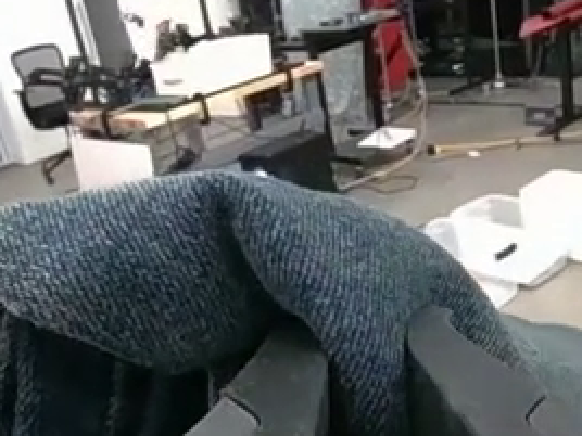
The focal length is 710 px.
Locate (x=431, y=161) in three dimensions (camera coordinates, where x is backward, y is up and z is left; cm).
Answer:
(-439.0, 35.2, -87.4)

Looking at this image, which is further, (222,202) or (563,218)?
(563,218)

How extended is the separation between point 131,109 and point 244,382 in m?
3.410

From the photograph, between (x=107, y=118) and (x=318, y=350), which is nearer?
(x=318, y=350)

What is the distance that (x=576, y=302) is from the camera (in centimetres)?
268.2

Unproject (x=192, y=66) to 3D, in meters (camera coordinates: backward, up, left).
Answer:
(-3.458, 0.745, 0.484)

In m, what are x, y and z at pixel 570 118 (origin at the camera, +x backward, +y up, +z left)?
(-4.425, 0.632, -1.764)

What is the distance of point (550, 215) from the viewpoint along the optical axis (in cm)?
300.4

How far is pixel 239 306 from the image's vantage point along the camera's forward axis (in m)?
0.100

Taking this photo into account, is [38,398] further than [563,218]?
No

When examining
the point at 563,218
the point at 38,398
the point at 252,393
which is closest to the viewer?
the point at 252,393

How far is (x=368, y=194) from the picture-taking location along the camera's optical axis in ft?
13.288

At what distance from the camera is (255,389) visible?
7.5 centimetres

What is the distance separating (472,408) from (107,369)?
0.220 feet

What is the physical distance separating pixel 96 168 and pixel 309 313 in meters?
3.762

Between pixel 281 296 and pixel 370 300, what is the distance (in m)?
0.012

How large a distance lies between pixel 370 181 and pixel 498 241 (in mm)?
1339

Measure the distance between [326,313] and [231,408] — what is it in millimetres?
24

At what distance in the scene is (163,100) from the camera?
341.4cm

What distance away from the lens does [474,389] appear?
0.247 feet

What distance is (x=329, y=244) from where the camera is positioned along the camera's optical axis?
9.8 centimetres

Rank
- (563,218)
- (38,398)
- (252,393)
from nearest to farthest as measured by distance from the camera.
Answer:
(252,393) → (38,398) → (563,218)

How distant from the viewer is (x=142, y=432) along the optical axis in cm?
11.8
